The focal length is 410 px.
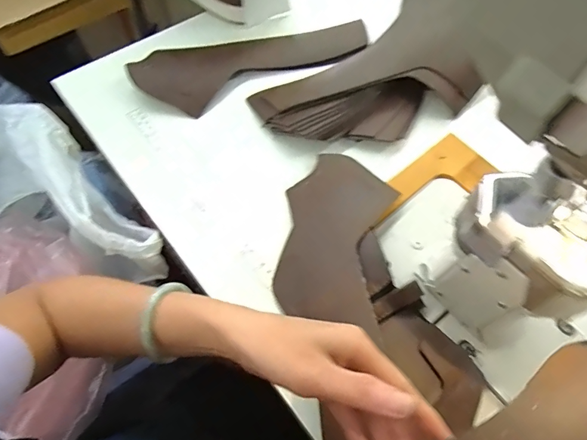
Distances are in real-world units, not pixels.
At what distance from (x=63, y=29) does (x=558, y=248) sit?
0.711m

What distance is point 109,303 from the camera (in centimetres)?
32.8

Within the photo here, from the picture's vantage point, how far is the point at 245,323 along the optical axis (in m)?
0.271

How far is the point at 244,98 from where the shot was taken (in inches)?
21.04

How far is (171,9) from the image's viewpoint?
697 mm

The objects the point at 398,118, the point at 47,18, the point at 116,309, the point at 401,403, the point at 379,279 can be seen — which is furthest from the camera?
the point at 47,18

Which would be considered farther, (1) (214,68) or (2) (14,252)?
(1) (214,68)

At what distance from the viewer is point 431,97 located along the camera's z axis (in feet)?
1.805

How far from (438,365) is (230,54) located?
0.463m

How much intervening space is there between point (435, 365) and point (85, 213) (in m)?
0.374

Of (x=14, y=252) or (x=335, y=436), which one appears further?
(x=14, y=252)

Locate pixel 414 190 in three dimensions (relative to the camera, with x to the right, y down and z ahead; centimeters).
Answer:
(13.7, -3.3, 46.1)

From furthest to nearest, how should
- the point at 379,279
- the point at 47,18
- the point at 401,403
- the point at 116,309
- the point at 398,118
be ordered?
the point at 47,18
the point at 398,118
the point at 379,279
the point at 116,309
the point at 401,403

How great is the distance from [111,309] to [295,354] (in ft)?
0.547

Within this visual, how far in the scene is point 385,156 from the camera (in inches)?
20.02

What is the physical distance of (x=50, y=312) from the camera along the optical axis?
0.350m

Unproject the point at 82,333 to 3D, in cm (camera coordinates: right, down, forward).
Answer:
(-17.7, 9.5, 34.0)

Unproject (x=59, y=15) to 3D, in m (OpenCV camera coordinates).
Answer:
(-0.346, -0.303, 0.602)

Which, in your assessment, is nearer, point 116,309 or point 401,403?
point 401,403

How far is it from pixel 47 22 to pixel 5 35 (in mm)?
59

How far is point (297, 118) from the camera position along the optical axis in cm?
49.0

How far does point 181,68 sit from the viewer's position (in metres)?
0.551

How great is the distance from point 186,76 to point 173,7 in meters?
0.231
